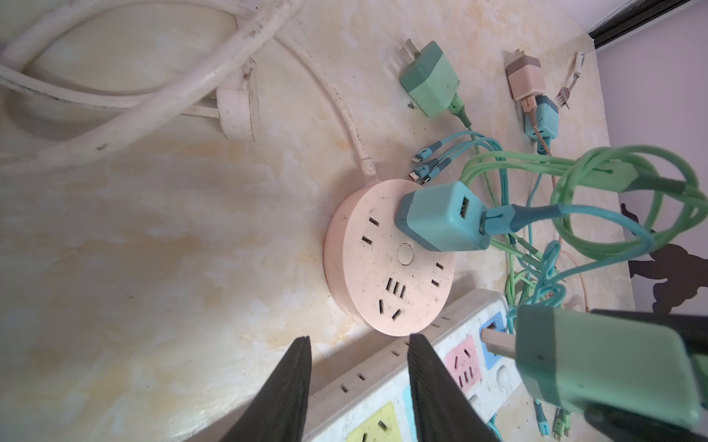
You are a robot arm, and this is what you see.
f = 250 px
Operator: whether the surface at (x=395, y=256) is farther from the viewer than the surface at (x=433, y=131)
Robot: no
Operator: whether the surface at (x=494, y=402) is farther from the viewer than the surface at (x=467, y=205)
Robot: yes
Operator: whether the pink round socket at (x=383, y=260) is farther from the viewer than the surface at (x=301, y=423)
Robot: yes
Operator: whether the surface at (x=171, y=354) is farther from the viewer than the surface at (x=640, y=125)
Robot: no
